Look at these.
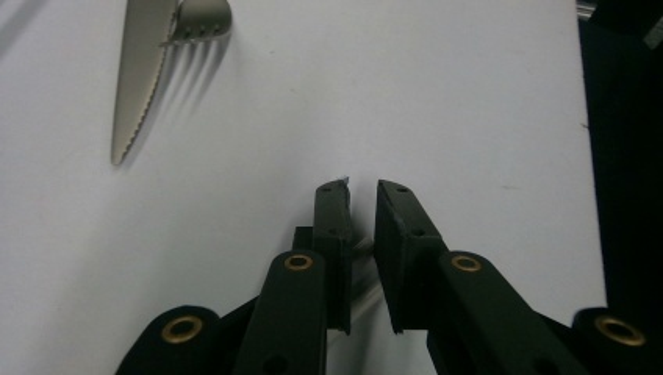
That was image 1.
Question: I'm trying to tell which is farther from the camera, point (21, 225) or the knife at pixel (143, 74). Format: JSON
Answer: {"value": "knife at pixel (143, 74)"}

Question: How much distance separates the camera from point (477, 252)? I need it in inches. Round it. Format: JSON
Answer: {"value_in": 4}

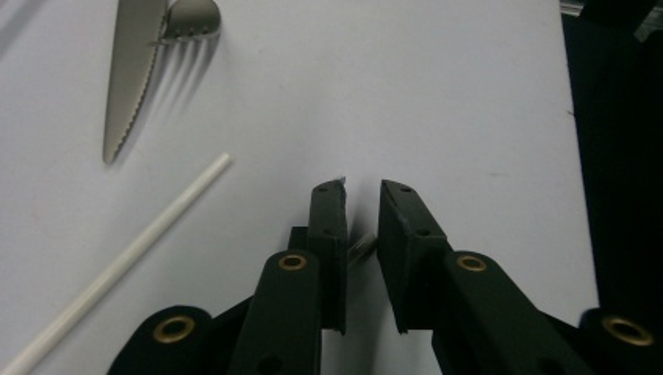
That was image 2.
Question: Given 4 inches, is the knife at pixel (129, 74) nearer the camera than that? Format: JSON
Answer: {"value": false}

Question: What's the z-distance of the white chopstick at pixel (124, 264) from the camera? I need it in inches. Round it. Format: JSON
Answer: {"value_in": 4}

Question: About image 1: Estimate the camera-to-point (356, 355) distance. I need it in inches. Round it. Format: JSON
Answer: {"value_in": 4}

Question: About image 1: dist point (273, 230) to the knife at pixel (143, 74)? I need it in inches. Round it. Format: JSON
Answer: {"value_in": 3}

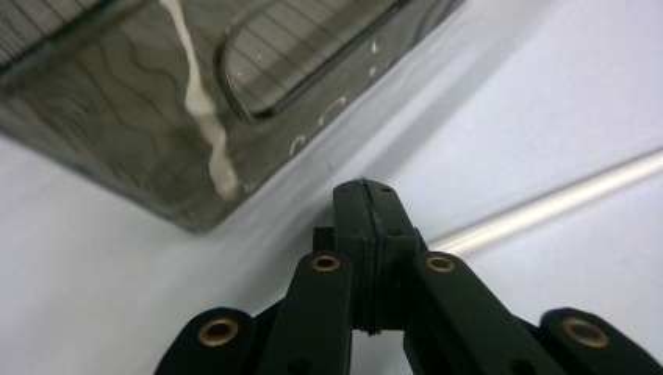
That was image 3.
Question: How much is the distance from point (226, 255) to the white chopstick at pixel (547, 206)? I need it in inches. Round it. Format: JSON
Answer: {"value_in": 4}

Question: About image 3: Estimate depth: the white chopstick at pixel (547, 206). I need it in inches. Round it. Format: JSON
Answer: {"value_in": 5}

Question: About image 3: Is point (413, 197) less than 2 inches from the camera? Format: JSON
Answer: {"value": false}

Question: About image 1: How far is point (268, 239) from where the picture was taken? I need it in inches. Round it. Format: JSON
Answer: {"value_in": 4}

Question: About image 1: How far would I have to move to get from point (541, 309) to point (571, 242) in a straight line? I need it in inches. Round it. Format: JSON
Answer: {"value_in": 1}

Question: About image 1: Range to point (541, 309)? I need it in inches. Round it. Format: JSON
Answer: {"value_in": 4}

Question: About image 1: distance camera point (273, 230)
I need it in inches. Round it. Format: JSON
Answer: {"value_in": 4}

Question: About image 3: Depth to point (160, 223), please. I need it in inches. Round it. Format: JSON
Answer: {"value_in": 5}

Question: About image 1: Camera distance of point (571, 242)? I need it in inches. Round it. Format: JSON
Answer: {"value_in": 5}

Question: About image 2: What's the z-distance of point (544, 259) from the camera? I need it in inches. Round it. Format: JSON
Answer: {"value_in": 4}

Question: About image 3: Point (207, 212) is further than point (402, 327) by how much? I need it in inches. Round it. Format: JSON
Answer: {"value_in": 1}

